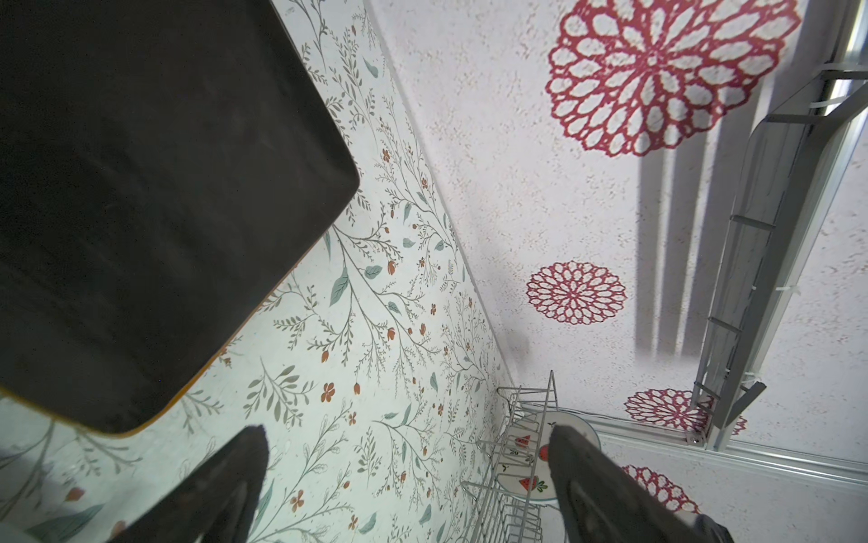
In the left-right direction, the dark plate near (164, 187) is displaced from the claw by 0.11 m left.
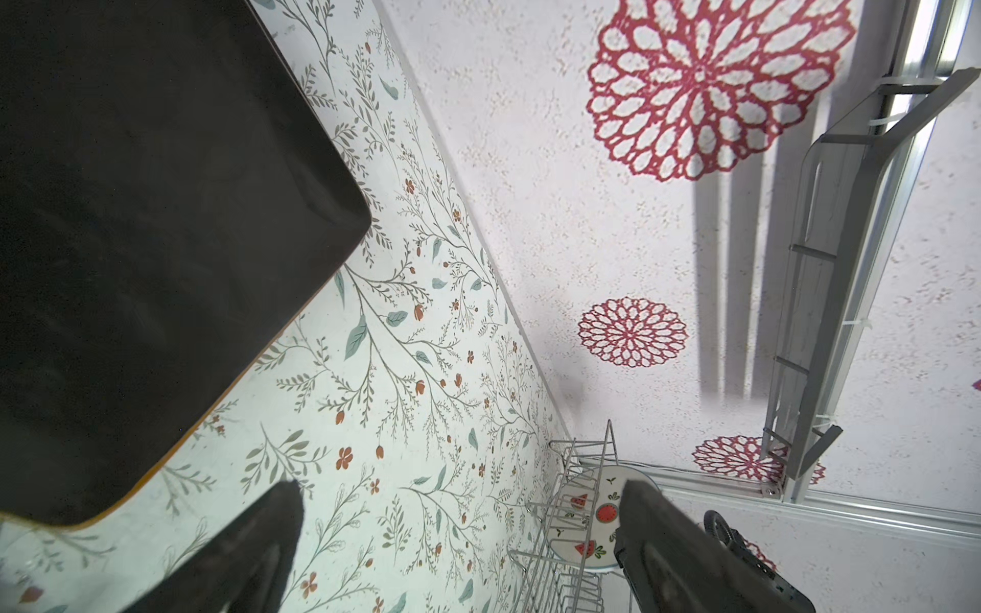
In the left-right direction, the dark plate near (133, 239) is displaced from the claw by 0.14 m left.
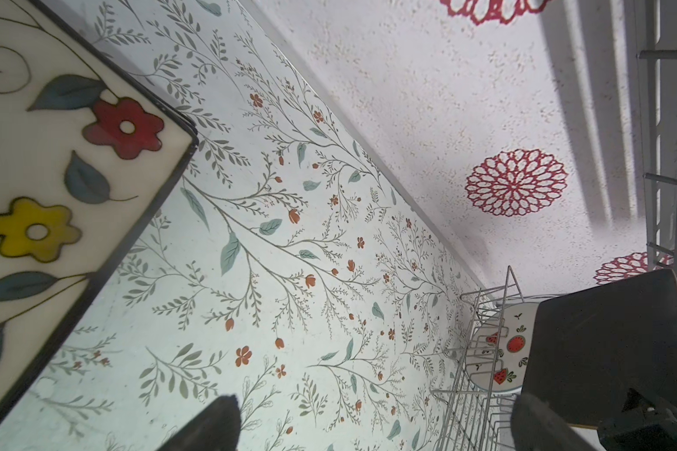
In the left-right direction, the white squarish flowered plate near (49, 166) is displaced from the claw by 0.19 m left.
